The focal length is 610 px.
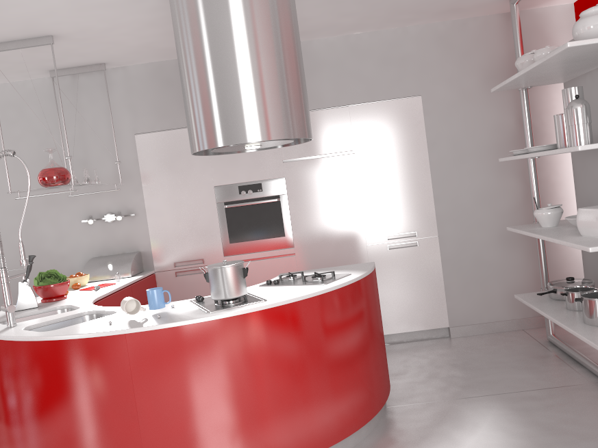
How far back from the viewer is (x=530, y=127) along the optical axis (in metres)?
4.45

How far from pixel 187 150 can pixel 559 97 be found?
309 cm

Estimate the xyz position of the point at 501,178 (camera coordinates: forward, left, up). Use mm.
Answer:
(4949, -1662, 377)

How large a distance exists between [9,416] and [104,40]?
2530 mm

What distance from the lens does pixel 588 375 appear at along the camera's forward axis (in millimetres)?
3770

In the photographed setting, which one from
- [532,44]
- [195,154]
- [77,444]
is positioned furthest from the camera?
[532,44]

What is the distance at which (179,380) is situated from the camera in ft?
9.06

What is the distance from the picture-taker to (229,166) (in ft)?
16.7

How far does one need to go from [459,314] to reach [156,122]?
9.82ft

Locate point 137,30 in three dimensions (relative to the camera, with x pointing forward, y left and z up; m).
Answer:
(4.11, 1.09, 1.30)

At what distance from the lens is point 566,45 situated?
295cm

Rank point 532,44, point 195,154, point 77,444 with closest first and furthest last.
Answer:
point 77,444 → point 195,154 → point 532,44

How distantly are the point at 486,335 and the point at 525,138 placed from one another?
1.65m

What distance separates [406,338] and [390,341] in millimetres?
137

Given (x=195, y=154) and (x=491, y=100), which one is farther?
(x=491, y=100)

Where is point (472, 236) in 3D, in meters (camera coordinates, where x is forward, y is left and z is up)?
(5.00, -1.44, -0.10)

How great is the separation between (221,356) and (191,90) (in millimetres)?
1293

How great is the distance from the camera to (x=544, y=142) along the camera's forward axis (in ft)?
16.1

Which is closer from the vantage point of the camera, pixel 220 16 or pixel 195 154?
pixel 220 16

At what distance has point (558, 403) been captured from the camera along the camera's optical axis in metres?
3.41

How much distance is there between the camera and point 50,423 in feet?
9.45

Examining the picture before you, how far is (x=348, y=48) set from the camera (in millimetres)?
4956

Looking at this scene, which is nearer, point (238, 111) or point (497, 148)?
point (238, 111)
